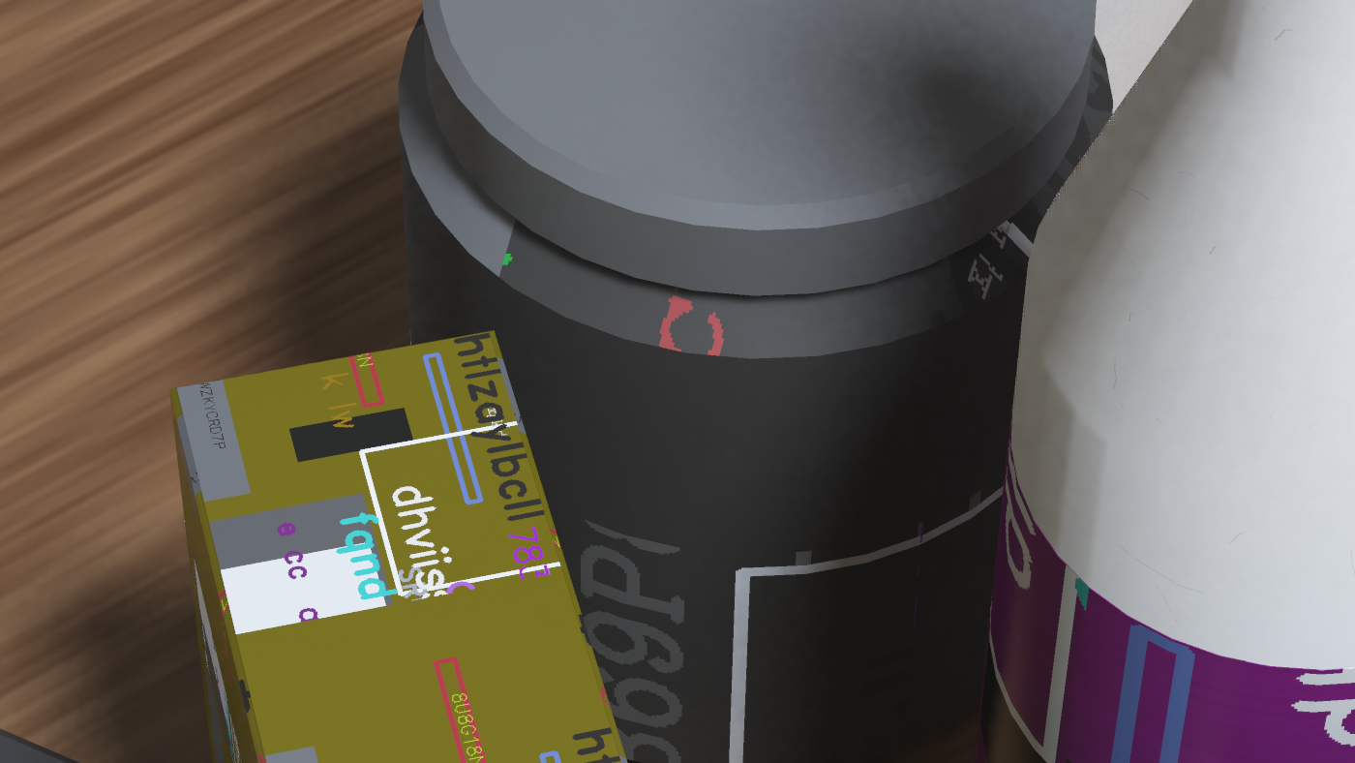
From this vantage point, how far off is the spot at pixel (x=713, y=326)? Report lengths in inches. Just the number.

19.8

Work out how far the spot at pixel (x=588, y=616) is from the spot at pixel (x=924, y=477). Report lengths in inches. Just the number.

1.9

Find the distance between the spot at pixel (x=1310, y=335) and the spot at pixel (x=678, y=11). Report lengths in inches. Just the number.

4.9

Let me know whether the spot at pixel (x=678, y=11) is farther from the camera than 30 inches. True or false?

False.

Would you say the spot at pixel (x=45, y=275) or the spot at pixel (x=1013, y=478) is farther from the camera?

spot at pixel (x=45, y=275)

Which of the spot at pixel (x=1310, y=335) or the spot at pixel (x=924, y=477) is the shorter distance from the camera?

spot at pixel (x=1310, y=335)

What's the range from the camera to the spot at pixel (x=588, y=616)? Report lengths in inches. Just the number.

21.5

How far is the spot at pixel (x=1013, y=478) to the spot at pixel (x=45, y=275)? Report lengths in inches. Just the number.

8.5

